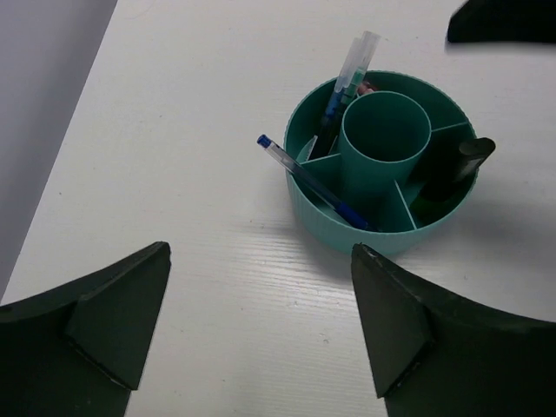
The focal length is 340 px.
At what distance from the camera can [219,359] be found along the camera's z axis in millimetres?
305

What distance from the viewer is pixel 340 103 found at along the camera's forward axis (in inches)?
11.33

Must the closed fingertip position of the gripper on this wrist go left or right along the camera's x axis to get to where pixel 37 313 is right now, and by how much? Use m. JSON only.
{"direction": "left", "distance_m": 0.045}

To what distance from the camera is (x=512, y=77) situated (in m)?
0.391

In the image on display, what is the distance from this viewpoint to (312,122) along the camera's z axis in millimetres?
310

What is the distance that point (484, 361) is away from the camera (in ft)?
0.184

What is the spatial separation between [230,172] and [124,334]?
28.2 cm

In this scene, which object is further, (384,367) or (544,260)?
(544,260)

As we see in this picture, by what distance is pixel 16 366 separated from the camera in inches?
2.46

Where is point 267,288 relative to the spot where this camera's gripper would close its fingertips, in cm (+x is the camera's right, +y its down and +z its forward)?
(0.1, 5.7, 17.6)

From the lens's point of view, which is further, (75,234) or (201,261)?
(75,234)

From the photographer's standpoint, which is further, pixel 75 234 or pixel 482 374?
pixel 75 234

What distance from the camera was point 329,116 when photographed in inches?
11.60

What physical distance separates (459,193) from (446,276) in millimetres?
96

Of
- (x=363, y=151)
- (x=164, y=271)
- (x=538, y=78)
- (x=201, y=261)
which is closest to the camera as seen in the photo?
(x=164, y=271)

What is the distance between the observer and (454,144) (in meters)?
0.275

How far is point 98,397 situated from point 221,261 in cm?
24.8

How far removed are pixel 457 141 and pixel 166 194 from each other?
28.6cm

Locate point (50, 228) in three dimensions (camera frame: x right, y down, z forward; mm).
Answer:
(-241, 18, 370)

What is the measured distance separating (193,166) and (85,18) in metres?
0.311

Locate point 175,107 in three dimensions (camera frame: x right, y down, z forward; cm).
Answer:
(-11.7, -12.8, 41.8)

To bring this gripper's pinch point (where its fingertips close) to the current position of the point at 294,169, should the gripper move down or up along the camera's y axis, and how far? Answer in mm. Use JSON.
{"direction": "up", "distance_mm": 48}

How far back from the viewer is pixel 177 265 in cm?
34.1

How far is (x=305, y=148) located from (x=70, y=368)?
0.266m

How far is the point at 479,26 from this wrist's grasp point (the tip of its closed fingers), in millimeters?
177

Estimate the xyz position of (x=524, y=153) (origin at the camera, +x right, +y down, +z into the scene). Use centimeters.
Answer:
(26.5, -6.1, 35.4)

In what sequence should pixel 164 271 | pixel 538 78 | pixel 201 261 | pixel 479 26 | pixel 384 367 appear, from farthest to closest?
1. pixel 538 78
2. pixel 201 261
3. pixel 479 26
4. pixel 164 271
5. pixel 384 367
